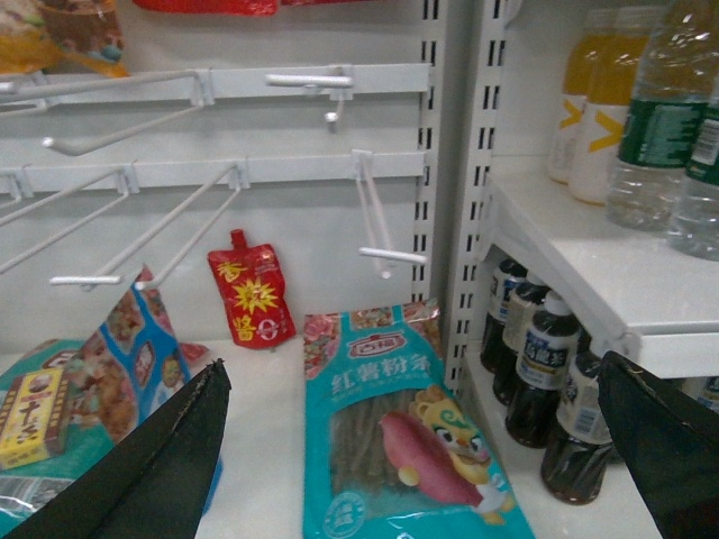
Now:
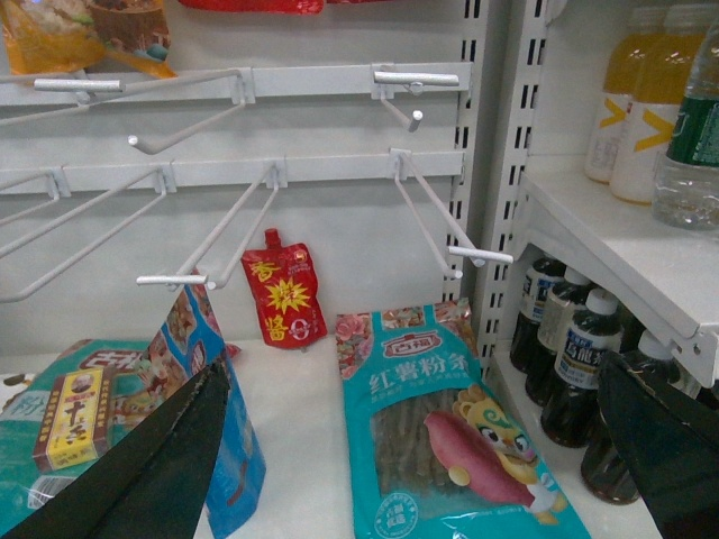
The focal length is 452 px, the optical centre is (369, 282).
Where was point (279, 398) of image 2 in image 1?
[243, 397]
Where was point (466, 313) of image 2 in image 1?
[434, 314]
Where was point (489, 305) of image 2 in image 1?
[459, 306]
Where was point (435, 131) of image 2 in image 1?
[398, 132]
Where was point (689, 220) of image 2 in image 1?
[641, 221]
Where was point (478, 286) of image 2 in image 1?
[447, 287]
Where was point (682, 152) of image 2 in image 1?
[629, 153]
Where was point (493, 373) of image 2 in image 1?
[465, 373]
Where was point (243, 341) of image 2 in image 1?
[212, 342]
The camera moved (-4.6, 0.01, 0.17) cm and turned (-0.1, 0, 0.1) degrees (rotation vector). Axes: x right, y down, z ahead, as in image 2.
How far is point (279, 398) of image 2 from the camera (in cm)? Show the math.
In image 1: (243, 397)
Lens distortion: small
Without the rotation = (243, 397) rotated by (0.1, 0, -0.1) degrees = (243, 396)
Disparity in x = 243 − 279 = -36 px
Pixels from centre = 243 − 369 = -126 px
Depth = (focal length × move right − pixels from centre × move ahead) ÷ disparity = (452 × (-4.6) − (-126) × 0.17) ÷ (-36) = (-2079.2 − (-21.42)) ÷ (-36) = -2057.78 ÷ (-36) = 57.2 cm
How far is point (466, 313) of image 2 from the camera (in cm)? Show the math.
In image 1: (434, 314)
Lens distortion: small
Without the rotation = (434, 314) rotated by (0.1, 0, -0.1) degrees = (434, 313)
Disparity in x = 434 − 466 = -32 px
Pixels from centre = 434 − 369 = 65 px
Depth = (focal length × move right − pixels from centre × move ahead) ÷ disparity = (452 × (-4.6) − 65 × 0.17) ÷ (-32) = (-2079.2 − 11.05) ÷ (-32) = -2090.25 ÷ (-32) = 65.3 cm
